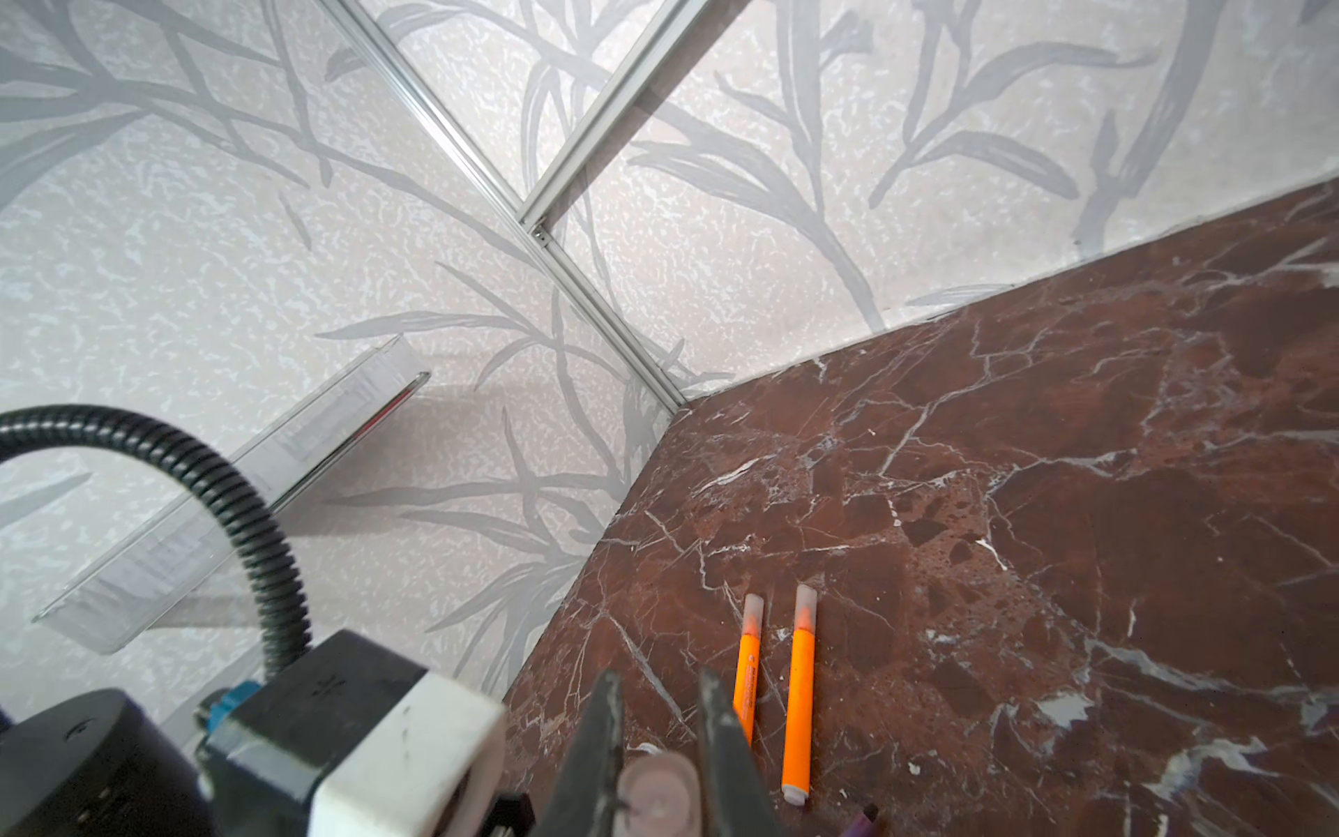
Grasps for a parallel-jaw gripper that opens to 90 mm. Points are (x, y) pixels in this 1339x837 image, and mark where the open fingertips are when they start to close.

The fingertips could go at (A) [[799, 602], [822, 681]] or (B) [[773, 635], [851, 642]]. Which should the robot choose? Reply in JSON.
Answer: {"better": "B", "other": "slips"}

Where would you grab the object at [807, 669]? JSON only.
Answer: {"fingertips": [[785, 686], [831, 684]]}

